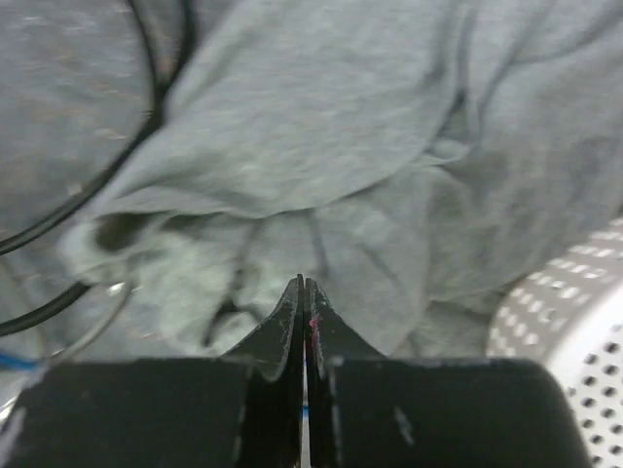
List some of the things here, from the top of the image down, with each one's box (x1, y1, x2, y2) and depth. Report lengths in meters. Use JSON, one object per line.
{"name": "gray cloth", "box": [60, 0, 623, 356], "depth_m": 0.162}
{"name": "black cable", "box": [0, 0, 196, 336], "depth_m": 0.185}

